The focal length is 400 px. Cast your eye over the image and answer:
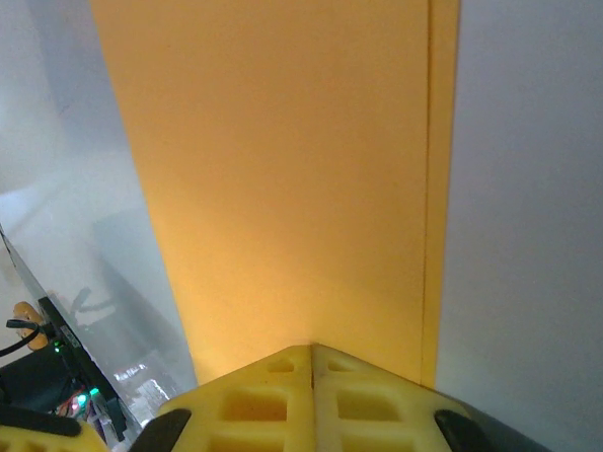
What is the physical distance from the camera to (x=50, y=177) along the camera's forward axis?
0.231m

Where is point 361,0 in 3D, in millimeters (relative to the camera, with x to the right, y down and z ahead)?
(8, -31, 53)

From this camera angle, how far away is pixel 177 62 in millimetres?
90

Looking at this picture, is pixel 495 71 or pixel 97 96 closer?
pixel 495 71

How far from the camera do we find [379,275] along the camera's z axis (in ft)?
0.228

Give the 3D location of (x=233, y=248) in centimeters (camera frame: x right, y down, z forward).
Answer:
(-1.7, 0.6, 10.2)

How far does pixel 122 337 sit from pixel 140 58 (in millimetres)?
199

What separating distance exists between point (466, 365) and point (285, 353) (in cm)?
3.7

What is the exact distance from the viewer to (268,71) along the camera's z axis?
0.232 feet

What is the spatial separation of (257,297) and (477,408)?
0.056 meters

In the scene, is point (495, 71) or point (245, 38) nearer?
point (495, 71)

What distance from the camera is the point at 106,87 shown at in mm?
124

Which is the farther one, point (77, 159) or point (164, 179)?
point (77, 159)

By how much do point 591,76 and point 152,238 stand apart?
0.133 m

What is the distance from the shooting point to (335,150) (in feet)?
0.217

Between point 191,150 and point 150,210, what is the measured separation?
1.71 inches

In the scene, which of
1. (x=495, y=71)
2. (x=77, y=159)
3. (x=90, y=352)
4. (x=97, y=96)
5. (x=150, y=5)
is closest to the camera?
(x=495, y=71)

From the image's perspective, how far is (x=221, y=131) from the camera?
0.087 meters

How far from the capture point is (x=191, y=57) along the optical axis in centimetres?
8.6

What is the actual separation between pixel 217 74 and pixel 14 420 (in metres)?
0.143

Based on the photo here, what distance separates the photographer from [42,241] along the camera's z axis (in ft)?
1.144

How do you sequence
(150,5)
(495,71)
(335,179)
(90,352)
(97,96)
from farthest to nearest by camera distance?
(90,352), (97,96), (150,5), (335,179), (495,71)

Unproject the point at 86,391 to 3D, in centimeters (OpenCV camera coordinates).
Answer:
(-22.2, 17.1, 41.2)
